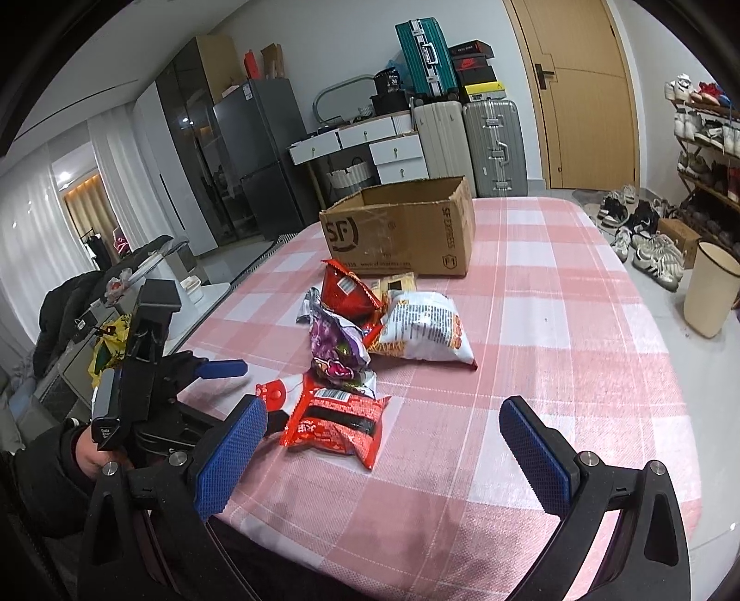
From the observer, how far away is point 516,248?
43.6 centimetres

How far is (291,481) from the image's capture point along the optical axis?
22.1 cm

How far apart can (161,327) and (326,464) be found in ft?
0.605

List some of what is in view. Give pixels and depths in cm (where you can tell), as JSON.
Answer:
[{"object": "red-and-black packet", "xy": [338, 420], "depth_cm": 23.0}, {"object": "white snack bag", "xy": [426, 328], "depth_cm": 26.4}, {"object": "table stand suitcases", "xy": [497, 154], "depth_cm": 177.5}, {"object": "box", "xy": [403, 230], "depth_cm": 38.8}, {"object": "cream bin", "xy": [710, 291]}]

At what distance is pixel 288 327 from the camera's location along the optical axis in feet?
1.391

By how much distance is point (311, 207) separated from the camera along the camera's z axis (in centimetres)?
268.3

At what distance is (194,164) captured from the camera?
2.483 m

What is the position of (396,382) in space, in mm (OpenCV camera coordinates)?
(14, 65, 288)

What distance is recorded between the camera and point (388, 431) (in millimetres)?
245

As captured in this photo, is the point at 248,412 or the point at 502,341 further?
the point at 502,341

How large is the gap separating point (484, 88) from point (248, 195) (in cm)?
250.8

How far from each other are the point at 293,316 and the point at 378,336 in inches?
8.78

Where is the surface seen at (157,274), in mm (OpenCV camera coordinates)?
(-703, -142, 671)

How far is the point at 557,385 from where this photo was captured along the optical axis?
0.227 metres

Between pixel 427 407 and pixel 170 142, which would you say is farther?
pixel 170 142

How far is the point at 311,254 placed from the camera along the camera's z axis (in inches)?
25.38

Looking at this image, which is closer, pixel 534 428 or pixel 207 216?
pixel 534 428

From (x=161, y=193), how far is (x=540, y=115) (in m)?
4.611
